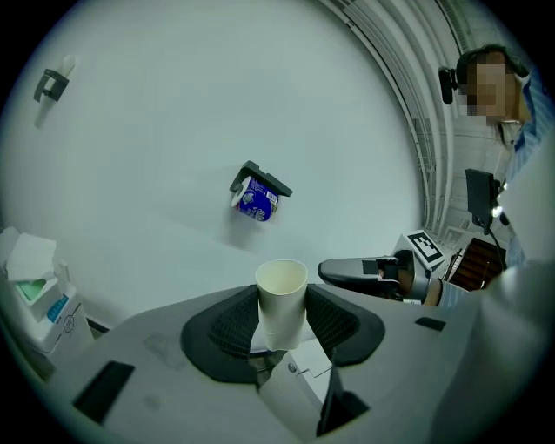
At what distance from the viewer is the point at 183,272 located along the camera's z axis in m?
0.41

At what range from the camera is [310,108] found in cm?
45.0

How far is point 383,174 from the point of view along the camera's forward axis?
2.626 ft

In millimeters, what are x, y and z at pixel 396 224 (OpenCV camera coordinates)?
(1319, 27, 1163)

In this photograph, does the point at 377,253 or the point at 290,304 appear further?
the point at 377,253

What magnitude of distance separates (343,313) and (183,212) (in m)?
0.47

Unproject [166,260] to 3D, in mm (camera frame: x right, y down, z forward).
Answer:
(-390, 137, 374)

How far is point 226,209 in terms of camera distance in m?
0.43

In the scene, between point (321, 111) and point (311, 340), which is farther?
point (311, 340)

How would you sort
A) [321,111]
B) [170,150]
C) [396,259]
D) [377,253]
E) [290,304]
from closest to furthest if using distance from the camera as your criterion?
[290,304] < [396,259] < [170,150] < [321,111] < [377,253]

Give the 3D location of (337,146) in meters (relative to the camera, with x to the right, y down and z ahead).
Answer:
(0.296, -0.370, 0.558)

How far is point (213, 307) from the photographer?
65 mm

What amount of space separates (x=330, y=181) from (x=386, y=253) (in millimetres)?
1314

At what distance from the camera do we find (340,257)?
780mm

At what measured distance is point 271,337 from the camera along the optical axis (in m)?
0.11

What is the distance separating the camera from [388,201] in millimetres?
930

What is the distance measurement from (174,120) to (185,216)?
1.012ft

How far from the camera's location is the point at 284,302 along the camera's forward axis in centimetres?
9.5

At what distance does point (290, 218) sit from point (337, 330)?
0.49 meters

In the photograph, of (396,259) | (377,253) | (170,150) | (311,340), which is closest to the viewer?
(396,259)

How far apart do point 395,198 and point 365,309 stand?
1.46 metres

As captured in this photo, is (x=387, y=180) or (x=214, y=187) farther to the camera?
(x=387, y=180)

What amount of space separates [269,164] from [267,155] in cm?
3.5
